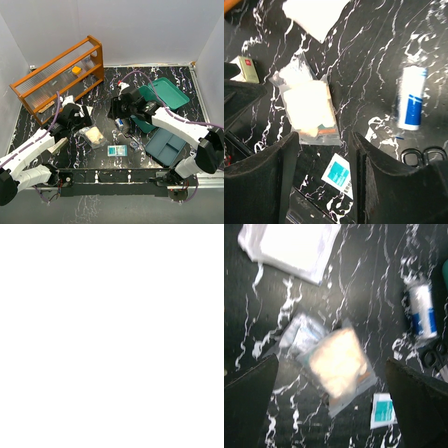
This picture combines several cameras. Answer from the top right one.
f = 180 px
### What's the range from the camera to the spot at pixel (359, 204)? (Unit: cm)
9.7 centimeters

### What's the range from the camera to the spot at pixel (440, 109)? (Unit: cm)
25.2 centimeters

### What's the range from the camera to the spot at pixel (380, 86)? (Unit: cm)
28.3 centimeters

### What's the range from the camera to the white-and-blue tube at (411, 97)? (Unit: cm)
23.9 centimeters

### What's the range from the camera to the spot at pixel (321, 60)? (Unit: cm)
32.0 centimeters

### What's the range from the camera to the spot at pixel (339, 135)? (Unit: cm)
32.0 centimeters

